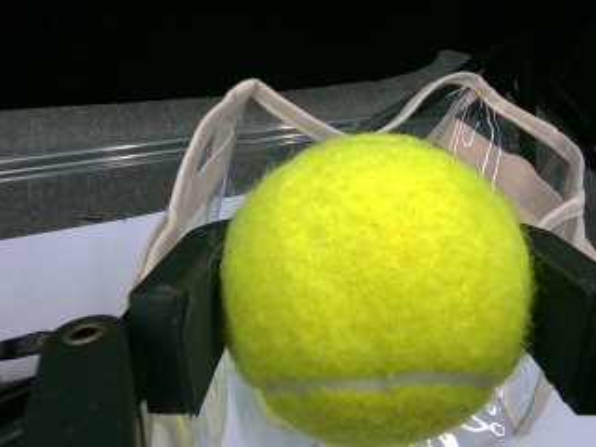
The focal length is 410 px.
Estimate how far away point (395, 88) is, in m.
1.368
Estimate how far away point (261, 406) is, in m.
0.301
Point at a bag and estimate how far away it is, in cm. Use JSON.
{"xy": [505, 153], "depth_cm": 31.9}
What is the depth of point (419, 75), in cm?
142.6
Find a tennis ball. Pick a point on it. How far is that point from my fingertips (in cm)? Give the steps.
Where the fingertips would meet: at (364, 246), depth ~ 11.2 cm
Tennis ball: at (375, 263), depth ~ 6.7 cm
Forward = object depth - fingertip depth = 6.7 - 11.2 = -4.5 cm
Right of the fingertips ~ -0.2 cm
Down from the fingertips ~ 0.0 cm
Straight-line distance = sqrt(forward**2 + right**2 + down**2) = sqrt((-4.5)**2 + (-0.2)**2 + 0.0**2) = 4.5 cm
